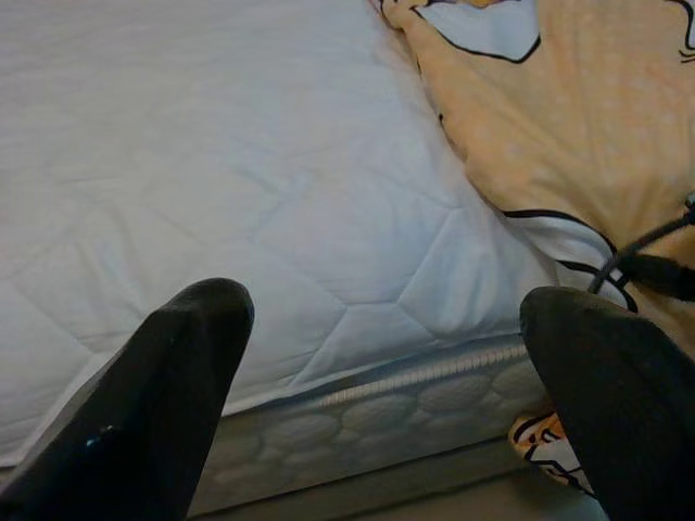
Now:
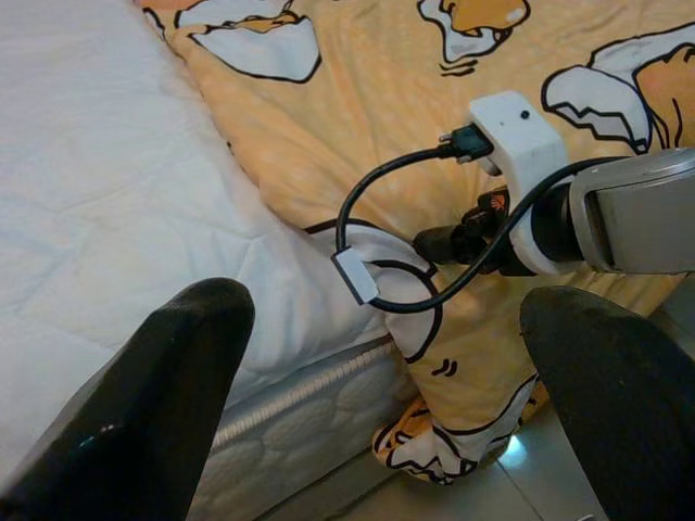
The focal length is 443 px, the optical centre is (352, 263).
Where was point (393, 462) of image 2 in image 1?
[533, 458]
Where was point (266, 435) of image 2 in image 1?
[423, 395]
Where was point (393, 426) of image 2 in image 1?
[538, 421]
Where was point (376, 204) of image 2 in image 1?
[587, 194]
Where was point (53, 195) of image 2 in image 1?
[282, 144]
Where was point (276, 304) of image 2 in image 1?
[464, 275]
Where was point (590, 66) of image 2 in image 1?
out of view
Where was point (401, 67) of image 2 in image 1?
[629, 52]
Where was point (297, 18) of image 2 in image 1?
out of view
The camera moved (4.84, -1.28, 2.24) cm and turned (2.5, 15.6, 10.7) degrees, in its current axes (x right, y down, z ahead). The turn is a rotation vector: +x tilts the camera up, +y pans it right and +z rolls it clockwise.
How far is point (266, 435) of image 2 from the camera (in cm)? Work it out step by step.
Match in image 1: (423, 395)
Lens distortion: small
Corrected for the turn = (423, 395) rotated by (-2.5, -15.6, -10.7) degrees = (328, 410)
Shift in x = 328 - 266 = 62 px
Pixels from centre = 328 - 352 = -24 px
Depth = (focal length * move right - pixels from centre * move ahead) / shift = (443 * 4.84 - (-24) * 2.24) / 62 = (2144.12 - (-53.76)) / 62 = 2197.88 / 62 = 35.4 cm
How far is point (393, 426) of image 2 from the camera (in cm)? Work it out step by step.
Match in image 1: (538, 421)
Lens distortion: small
Corrected for the turn = (538, 421) rotated by (-2.5, -15.6, -10.7) degrees = (435, 405)
Shift in x = 435 - 393 = 42 px
Pixels from centre = 435 - 352 = 83 px
Depth = (focal length * move right - pixels from centre * move ahead) / shift = (443 * 4.84 - 83 * 2.24) / 42 = (2144.12 - 185.92) / 42 = 1958.2 / 42 = 46.6 cm
